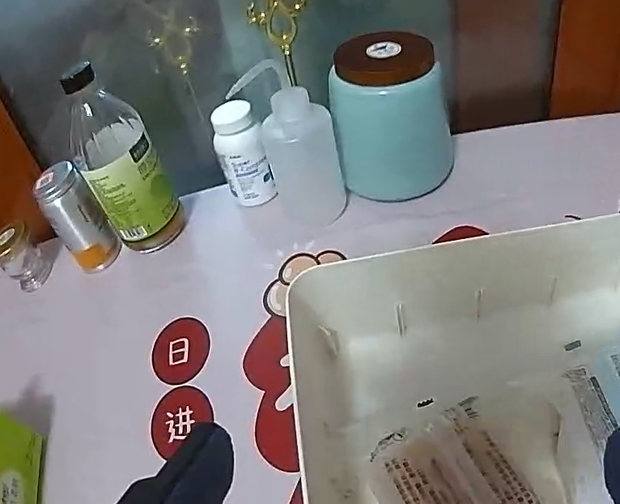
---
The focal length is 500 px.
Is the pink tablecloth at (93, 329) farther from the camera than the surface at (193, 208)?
No.
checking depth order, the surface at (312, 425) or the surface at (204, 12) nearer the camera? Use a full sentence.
Comparing the surface at (312, 425) and the surface at (204, 12), the smaller distance from the camera belongs to the surface at (312, 425).
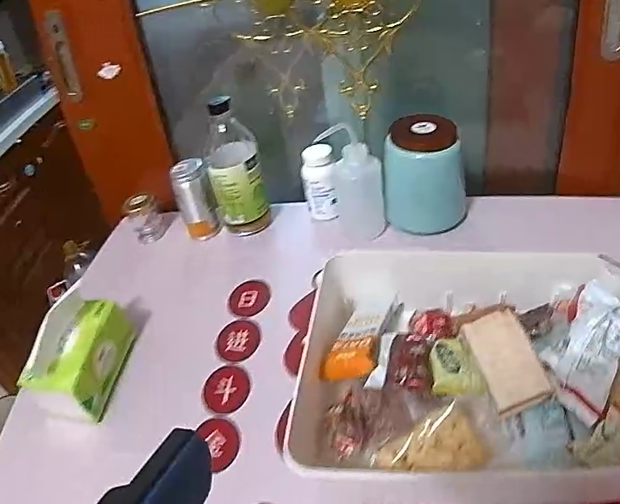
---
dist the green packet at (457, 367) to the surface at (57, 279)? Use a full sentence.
The direct distance between the green packet at (457, 367) and the surface at (57, 279) works out to 1.534 metres.
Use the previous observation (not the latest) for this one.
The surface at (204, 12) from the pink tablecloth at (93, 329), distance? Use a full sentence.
From the surface at (204, 12) to the pink tablecloth at (93, 329) it is 0.316 metres.
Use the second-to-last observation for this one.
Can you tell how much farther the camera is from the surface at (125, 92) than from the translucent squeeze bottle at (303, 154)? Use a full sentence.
With the translucent squeeze bottle at (303, 154) set to zero depth, the surface at (125, 92) sits at 0.081 metres.
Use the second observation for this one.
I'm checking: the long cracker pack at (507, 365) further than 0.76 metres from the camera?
No.
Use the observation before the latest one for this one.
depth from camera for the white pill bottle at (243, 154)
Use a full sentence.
From the lens, the white pill bottle at (243, 154) is about 0.449 metres away.
